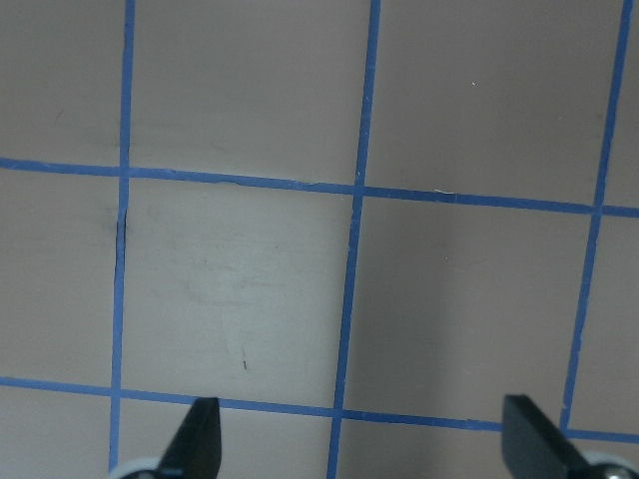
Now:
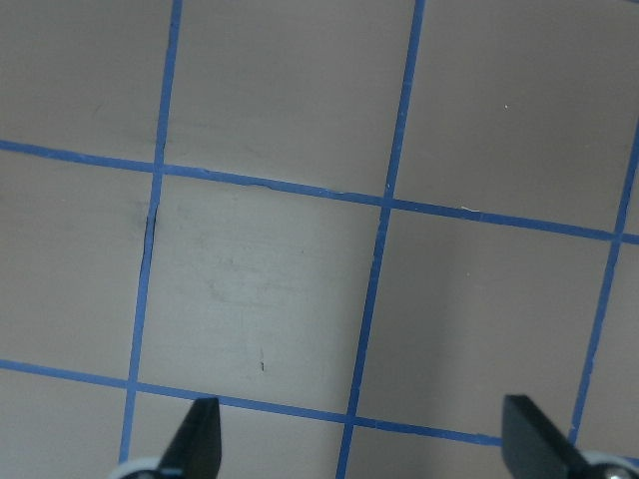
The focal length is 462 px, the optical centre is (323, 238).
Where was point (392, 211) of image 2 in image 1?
[365, 198]
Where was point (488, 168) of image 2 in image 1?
[460, 148]
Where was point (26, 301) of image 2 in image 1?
[3, 315]
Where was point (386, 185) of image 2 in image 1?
[357, 172]
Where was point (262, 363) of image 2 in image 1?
[244, 362]
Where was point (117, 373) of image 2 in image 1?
[99, 381]
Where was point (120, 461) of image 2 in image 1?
[110, 468]
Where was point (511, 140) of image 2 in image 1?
[481, 117]
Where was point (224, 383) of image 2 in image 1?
[207, 385]
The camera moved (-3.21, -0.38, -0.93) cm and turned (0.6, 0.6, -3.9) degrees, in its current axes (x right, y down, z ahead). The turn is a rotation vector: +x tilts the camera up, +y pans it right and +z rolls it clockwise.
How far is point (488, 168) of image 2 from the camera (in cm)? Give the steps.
Match in image 1: (460, 148)
Lens distortion: small
Without the rotation = (460, 148) rotated by (-0.6, -0.6, 3.9) degrees = (460, 163)
Shift in x = 460 − 488 = -28 px
Pixels from centre = 460 − 323 = 137 px
Depth = (focal length × move right − pixels from centre × move ahead) / shift = (462 × (-3.21) − 137 × (-0.93)) / (-28) = (-1483.02 − (-127.41)) / (-28) = -1355.61 / (-28) = 48.4 cm
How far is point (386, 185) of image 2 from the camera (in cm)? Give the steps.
Match in image 1: (357, 172)
Lens distortion: small
Without the rotation = (357, 172) rotated by (-0.6, -0.6, 3.9) degrees = (356, 179)
Shift in x = 356 − 386 = -30 px
Pixels from centre = 356 − 323 = 33 px
Depth = (focal length × move right − pixels from centre × move ahead) / shift = (462 × (-3.21) − 33 × (-0.93)) / (-30) = (-1483.02 − (-30.69)) / (-30) = -1452.33 / (-30) = 48.4 cm
